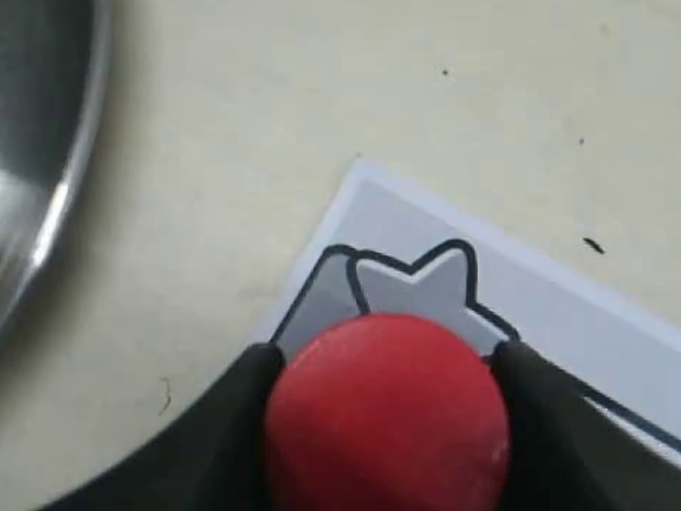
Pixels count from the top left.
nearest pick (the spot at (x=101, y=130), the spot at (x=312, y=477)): spot at (x=312, y=477)
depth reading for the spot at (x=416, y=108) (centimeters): 16.4
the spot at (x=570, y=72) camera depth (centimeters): 16.3
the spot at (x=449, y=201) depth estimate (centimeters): 16.0
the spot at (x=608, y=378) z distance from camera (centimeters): 15.0
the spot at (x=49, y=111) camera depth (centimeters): 16.3
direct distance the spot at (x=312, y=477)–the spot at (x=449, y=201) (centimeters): 8.1
